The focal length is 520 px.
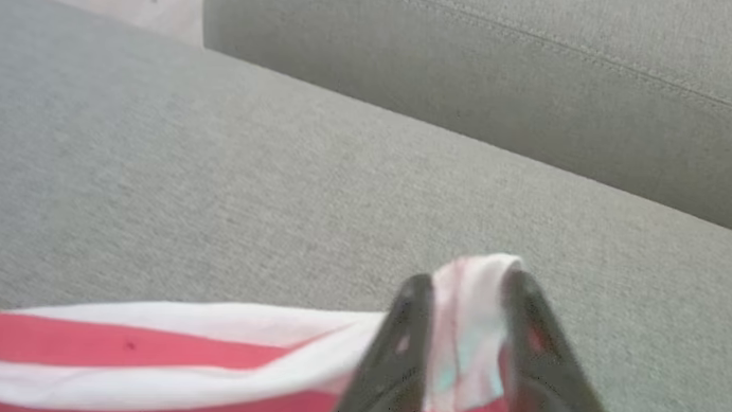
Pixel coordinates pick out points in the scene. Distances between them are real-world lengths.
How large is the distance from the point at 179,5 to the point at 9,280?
2.929 ft

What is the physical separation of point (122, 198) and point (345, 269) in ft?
0.308

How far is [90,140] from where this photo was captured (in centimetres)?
25.0

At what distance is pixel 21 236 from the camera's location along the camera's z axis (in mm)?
213

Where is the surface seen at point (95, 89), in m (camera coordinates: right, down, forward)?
(-0.126, -0.054, 0.276)

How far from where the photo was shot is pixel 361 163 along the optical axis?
0.248 metres

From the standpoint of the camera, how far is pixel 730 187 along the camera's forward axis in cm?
37.4

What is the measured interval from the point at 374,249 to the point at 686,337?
0.131m

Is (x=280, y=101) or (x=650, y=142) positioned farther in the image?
(x=650, y=142)

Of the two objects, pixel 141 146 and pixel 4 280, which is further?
pixel 141 146

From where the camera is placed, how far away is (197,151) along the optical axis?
248 millimetres

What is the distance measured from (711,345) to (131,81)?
0.293 m

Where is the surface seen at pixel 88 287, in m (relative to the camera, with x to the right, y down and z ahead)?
(-0.095, 0.029, 0.197)

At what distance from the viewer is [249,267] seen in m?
0.205

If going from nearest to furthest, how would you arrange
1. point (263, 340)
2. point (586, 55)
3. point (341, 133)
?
1. point (263, 340)
2. point (341, 133)
3. point (586, 55)

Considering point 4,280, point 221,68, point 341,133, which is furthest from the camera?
point 221,68

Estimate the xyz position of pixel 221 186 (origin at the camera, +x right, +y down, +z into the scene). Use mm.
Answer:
(-59, -7, 233)

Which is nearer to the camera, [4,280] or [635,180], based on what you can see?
[4,280]

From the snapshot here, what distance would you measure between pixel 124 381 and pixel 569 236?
17.4 centimetres

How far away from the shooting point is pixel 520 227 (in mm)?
225

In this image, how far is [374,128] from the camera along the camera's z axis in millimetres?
266

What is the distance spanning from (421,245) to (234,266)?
0.235 feet

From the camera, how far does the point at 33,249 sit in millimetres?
209
